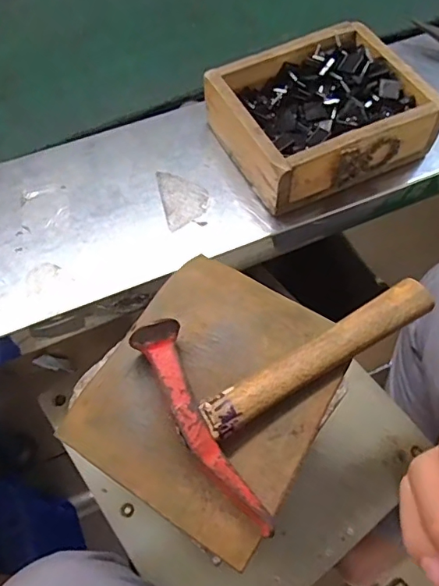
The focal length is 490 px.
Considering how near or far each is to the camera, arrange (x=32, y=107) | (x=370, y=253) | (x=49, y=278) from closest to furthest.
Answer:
(x=49, y=278), (x=32, y=107), (x=370, y=253)

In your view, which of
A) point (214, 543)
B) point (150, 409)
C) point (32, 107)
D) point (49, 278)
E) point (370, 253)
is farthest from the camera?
point (370, 253)

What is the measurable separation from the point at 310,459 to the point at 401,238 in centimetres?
119.0

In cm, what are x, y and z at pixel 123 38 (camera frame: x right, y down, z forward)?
(-13.4, -35.5, 67.8)

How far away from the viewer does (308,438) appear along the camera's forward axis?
0.330 meters

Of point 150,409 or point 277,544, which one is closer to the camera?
point 150,409

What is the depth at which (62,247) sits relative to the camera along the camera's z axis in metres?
0.446

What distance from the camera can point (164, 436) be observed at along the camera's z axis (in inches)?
12.94

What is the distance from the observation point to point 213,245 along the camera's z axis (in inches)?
17.61

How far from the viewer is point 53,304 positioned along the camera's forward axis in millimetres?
418

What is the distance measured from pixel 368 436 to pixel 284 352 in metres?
0.187

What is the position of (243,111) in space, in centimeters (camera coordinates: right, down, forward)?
(2.2, -16.5, 44.5)

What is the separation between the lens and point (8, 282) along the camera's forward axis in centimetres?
42.9

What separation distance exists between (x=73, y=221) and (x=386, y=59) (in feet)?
1.125

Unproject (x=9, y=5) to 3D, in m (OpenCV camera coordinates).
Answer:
(-0.306, -0.419, 0.704)

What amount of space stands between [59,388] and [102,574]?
0.865m

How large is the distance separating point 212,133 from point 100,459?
0.346m

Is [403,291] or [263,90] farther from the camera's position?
[263,90]

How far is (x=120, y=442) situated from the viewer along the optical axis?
32.7cm

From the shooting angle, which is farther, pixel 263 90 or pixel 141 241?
pixel 263 90

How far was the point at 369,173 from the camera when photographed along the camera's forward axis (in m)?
0.473

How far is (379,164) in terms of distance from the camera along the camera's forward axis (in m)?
0.468

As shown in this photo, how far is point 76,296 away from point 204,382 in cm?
14.7
